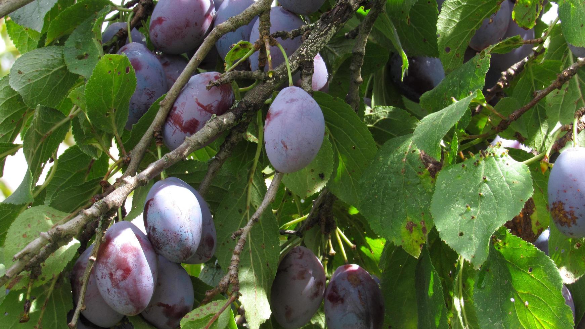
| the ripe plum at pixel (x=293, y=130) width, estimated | 2.9 centimetres |
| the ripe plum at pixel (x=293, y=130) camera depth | 36.5 centimetres |
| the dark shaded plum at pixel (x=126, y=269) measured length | 4.4 centimetres |
